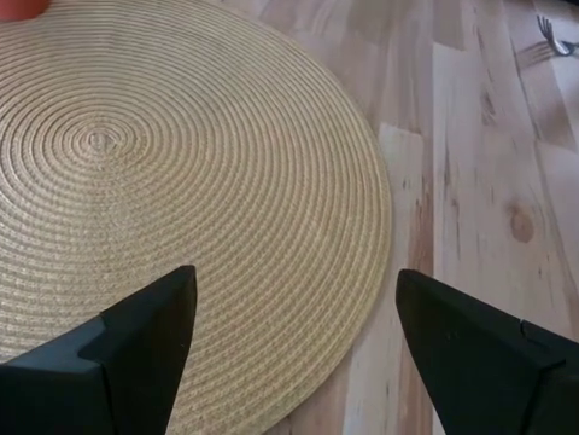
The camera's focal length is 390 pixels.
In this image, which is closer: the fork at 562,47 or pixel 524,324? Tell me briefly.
pixel 524,324

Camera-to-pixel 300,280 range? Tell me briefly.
Roughly 21.9 centimeters.

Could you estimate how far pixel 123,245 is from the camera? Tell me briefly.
Roughly 20.5 centimeters from the viewpoint.

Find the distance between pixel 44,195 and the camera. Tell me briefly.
About 21.0 centimeters.

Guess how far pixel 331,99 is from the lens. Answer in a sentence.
It's roughly 31.1 centimeters from the lens.

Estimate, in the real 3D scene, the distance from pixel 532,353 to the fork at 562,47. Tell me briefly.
About 52.5 centimeters, straight-line.

